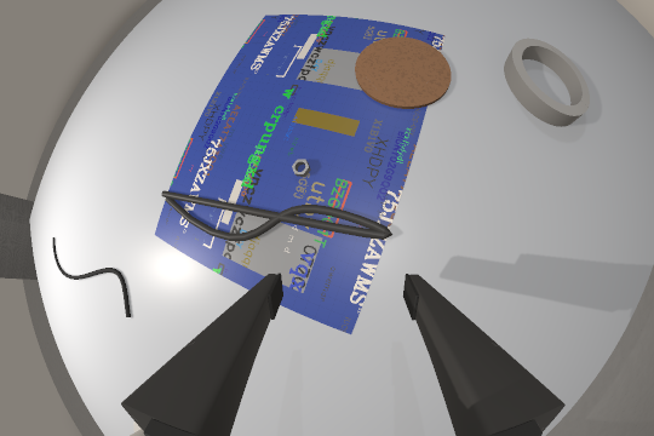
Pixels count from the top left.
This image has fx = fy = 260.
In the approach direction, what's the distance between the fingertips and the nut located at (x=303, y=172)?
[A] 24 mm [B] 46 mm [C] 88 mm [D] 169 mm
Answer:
[C] 88 mm
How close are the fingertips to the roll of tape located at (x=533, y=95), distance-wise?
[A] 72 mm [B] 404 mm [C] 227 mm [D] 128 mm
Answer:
[C] 227 mm
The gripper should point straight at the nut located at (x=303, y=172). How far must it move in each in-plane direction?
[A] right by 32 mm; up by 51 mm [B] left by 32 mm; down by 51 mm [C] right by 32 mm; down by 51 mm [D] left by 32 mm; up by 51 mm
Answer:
[D] left by 32 mm; up by 51 mm
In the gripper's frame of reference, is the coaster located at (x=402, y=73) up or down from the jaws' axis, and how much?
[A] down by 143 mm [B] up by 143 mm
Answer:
[B] up by 143 mm
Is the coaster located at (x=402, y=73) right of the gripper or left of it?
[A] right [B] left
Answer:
[A] right
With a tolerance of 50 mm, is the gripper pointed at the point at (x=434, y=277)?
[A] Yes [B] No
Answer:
[B] No
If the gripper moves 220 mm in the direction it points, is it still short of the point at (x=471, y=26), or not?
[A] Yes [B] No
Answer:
[B] No
